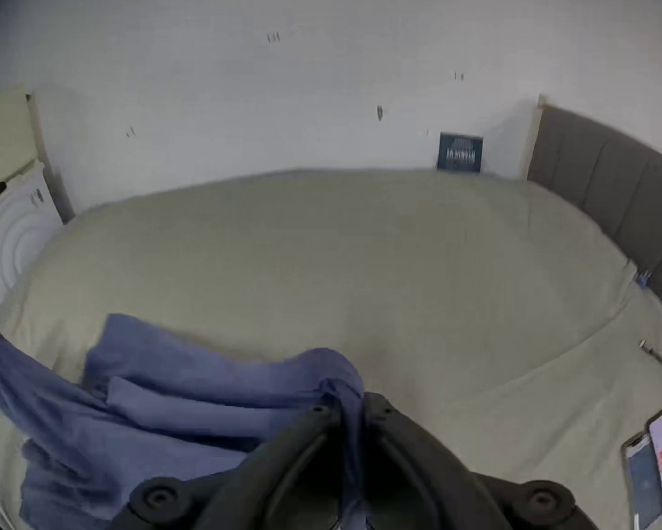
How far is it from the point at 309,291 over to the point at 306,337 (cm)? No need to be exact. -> around 8 centimetres
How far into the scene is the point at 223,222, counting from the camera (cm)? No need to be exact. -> around 58 centimetres
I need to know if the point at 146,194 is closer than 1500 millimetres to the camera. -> yes
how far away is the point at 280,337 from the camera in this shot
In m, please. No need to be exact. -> around 0.32 metres
